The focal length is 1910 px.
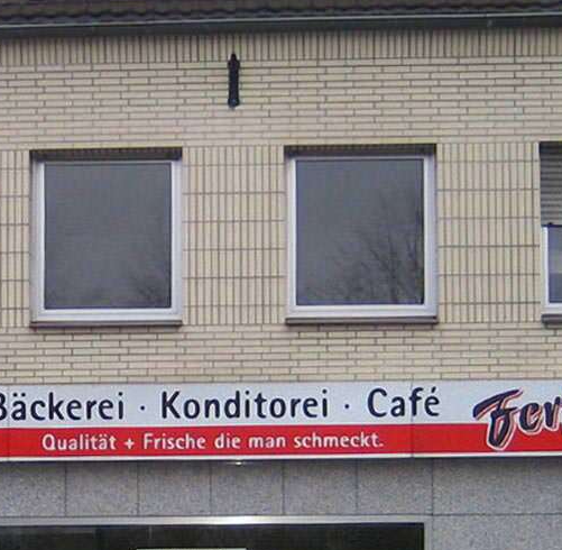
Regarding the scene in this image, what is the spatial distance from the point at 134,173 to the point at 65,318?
129cm

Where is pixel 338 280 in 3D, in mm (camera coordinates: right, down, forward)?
(454, 39, 15197)

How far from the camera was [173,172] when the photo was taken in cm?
1525

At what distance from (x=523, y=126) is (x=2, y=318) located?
439cm

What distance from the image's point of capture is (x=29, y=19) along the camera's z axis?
1523cm

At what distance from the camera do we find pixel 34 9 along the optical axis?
15.4 metres

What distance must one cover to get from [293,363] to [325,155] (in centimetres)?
170

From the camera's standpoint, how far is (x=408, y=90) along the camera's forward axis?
1516cm

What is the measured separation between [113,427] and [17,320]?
1155 mm

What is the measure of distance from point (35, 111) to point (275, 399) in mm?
3003

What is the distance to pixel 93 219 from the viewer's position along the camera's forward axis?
15.3 metres

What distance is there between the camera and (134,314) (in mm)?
15107

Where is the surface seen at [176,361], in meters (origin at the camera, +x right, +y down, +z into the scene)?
(-0.82, 0.68, 14.96)

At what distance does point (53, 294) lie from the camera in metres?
15.2

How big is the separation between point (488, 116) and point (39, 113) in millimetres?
3577

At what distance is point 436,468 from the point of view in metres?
14.9

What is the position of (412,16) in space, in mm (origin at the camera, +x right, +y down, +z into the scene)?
(1032, -2035, 14989)

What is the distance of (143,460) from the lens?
586 inches
